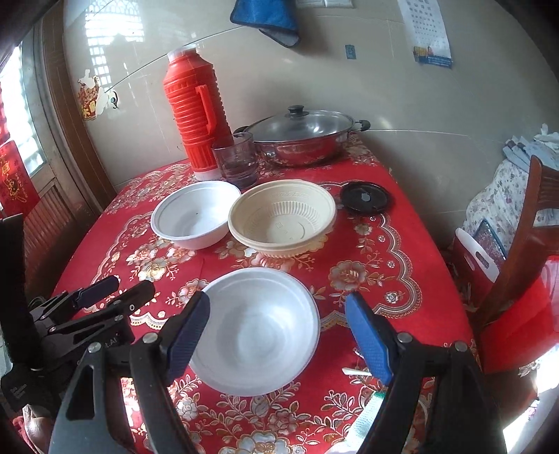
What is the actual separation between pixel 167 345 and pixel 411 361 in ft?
0.31

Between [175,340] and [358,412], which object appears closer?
[175,340]

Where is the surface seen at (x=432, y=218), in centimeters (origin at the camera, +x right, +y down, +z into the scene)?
(72.6, -8.2, 81.5)

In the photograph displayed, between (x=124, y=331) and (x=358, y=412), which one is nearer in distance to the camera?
(x=124, y=331)

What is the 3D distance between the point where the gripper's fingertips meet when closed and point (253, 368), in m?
0.11

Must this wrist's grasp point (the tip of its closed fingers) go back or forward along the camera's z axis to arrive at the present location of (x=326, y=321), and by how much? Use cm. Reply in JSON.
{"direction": "forward", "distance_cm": 8.2}

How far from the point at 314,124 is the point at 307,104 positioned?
0.11 m

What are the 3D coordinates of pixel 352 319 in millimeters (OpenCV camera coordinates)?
(40, 45, 105)

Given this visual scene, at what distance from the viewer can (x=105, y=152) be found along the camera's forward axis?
0.63 meters

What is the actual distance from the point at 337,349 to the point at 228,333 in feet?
0.38

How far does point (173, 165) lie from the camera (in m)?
0.66

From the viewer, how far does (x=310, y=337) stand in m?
0.16

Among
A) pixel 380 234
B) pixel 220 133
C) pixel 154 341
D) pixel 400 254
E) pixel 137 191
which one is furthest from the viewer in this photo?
pixel 137 191

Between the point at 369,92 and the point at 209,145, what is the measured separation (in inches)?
19.50

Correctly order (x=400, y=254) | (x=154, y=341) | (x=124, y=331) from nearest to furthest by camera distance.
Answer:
(x=154, y=341)
(x=124, y=331)
(x=400, y=254)

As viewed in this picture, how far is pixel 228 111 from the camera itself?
22.40 inches

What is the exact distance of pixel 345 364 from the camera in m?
0.17

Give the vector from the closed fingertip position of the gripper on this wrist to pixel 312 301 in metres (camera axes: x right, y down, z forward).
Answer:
(0.030, 0.023, 0.055)

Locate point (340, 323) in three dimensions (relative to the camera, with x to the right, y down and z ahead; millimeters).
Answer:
(67, 92, 207)

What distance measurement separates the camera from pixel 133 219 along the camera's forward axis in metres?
0.45

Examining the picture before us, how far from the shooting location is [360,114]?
556mm

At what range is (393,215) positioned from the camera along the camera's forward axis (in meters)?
0.30

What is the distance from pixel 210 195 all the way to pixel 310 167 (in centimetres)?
22.1

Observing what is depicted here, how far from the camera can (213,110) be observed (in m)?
0.37

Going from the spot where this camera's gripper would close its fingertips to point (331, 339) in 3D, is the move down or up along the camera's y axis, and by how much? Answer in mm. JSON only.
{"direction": "down", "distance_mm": 69}

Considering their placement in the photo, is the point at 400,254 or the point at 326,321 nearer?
the point at 326,321

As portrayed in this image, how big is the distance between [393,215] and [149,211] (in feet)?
1.70
